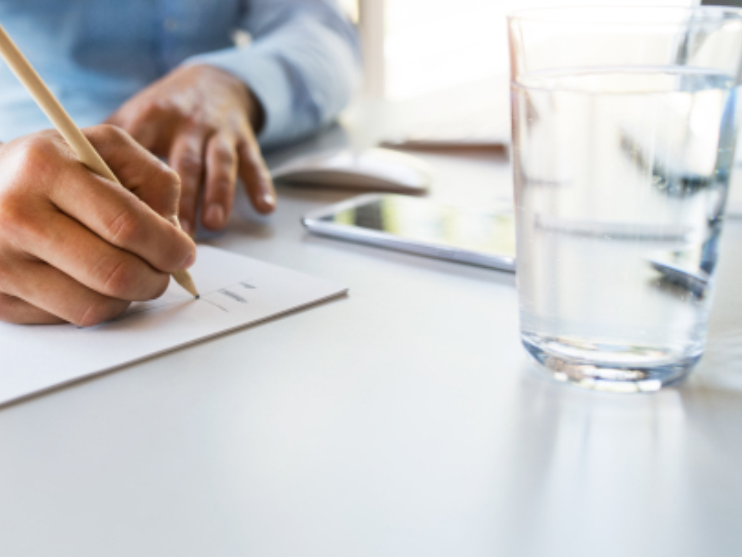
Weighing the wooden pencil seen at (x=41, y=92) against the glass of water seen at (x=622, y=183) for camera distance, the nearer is the glass of water.
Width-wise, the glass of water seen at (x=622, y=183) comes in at 6.8 cm.
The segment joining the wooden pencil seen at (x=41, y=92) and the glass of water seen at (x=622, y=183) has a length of 21.3 cm.
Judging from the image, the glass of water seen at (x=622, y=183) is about 12.5 cm long.
